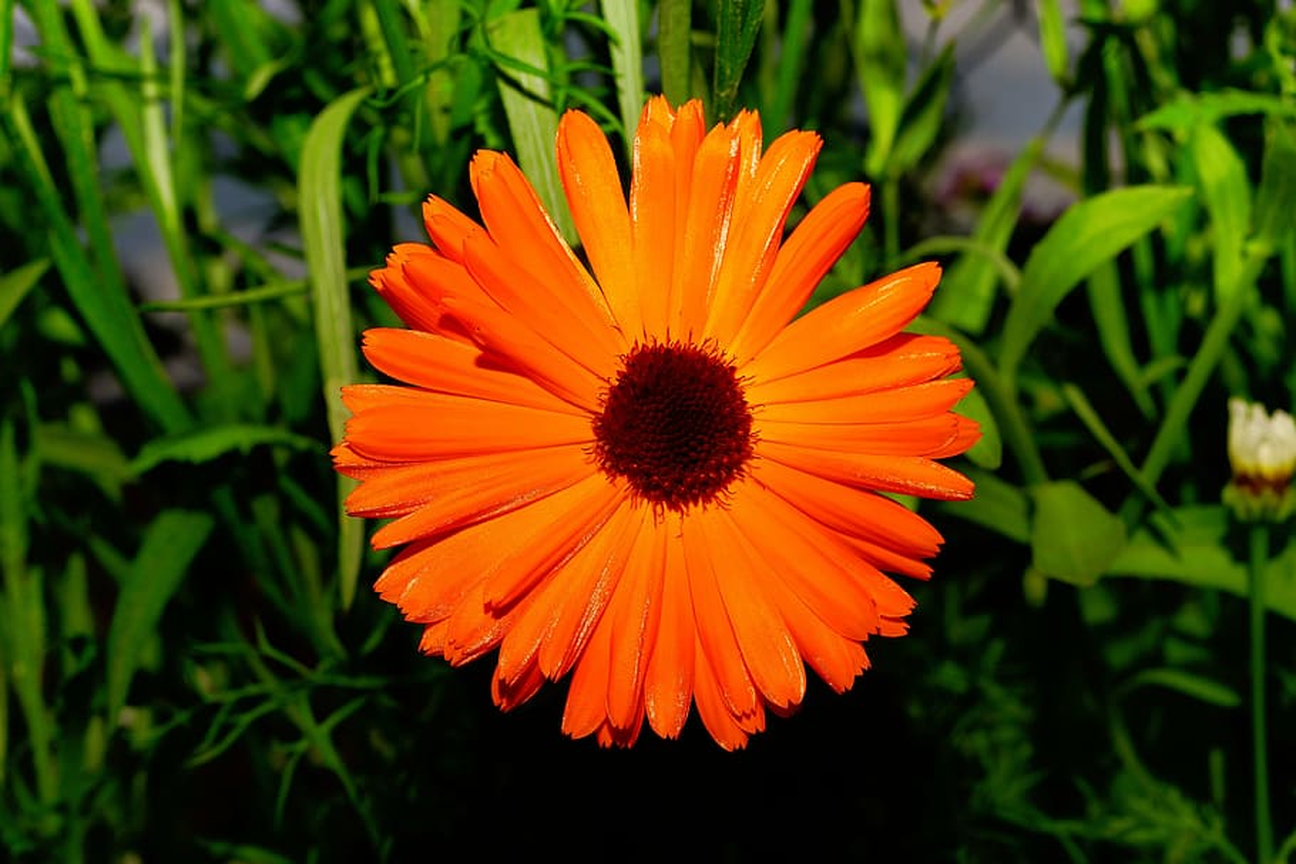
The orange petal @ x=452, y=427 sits 15 cm from the camera.
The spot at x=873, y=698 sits 24 cm from the camera.
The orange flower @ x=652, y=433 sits 16 cm from the camera.
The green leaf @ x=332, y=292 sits 18 cm from the camera.
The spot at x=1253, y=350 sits 24 cm from the camera.
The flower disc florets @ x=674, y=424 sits 16 cm from the camera.
